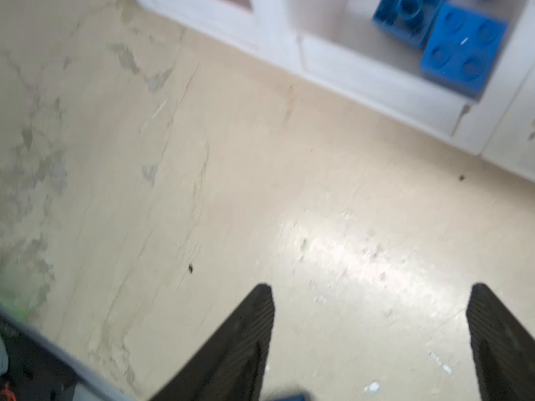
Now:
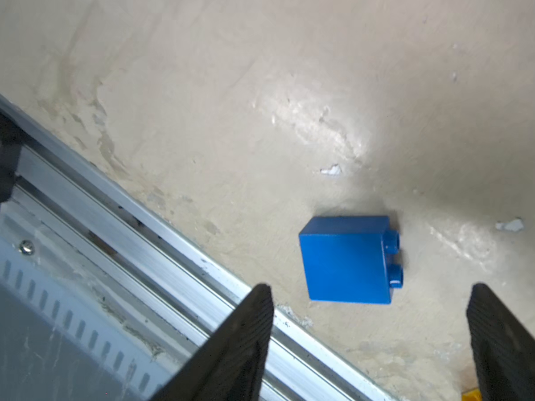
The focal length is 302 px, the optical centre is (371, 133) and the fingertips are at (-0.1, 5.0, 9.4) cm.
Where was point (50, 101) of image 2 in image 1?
[95, 350]
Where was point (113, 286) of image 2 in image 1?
out of view
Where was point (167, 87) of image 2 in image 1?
[165, 330]
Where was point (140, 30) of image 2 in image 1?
[148, 297]
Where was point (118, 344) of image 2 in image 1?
out of view
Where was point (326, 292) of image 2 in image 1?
out of view
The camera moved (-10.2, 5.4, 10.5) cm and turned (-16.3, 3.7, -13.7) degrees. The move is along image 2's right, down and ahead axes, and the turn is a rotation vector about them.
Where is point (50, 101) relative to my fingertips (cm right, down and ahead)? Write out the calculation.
Same point in image 1: (95, 350)
Lens distortion: small, but non-square pixels can throw off triangulation
Depth by eye ≈ 17.2 cm
Right of the camera = (x − centre x) × depth / focal length = (50 − 371) × 17.2 / 302 = -18.3 cm
Down from the camera = (y − centre y) × depth / focal length = (101 − 133) × 17.2 / 302 = -1.8 cm
Offset = (right, down, depth) − fingertips = (-18.3, -1.8, 17.2) − (-0.1, 5.0, 9.4) = (-18.2, -6.8, 7.8) cm
Between the fingers? no
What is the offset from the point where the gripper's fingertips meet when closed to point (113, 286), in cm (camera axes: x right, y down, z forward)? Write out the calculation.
Same point in image 1: out of view, so can't triangulate
Depth by eye ≈ 19.0 cm
Right of the camera ≈ -16.3 cm
Down from the camera ≈ 9.1 cm
Offset = (right, down, depth) − fingertips = (-16.3, 9.1, 19.0) − (-0.1, 5.0, 9.4) = (-16.2, 4.1, 9.6) cm
Between the fingers? no
